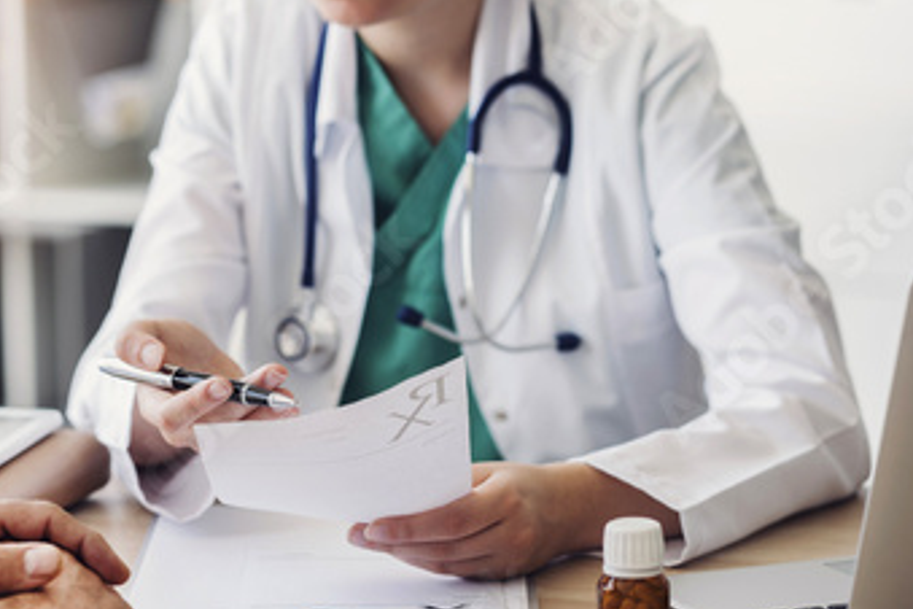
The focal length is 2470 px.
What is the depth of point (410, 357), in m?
1.82
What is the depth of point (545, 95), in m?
1.83
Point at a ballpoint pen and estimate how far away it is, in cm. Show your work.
Location: (195, 378)
Opposite edges: (98, 365), (294, 402)
Size in the image = sqrt((294 - 98)^2 + (402 - 365)^2) = 199 px
Real size: about 12.2 cm
Distance from the camera = focal length * real size / size in the image = 2470 * 12.2 / 199 = 151.4 cm
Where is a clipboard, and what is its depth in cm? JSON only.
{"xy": [305, 588], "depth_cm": 140.7}
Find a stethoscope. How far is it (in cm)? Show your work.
Location: (321, 324)
Opposite edges: (286, 362), (566, 101)
Size in the image = sqrt((566 - 286)^2 + (362 - 101)^2) = 383 px
Real size: about 28.5 cm
Distance from the camera = focal length * real size / size in the image = 2470 * 28.5 / 383 = 183.8 cm
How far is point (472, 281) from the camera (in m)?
1.81
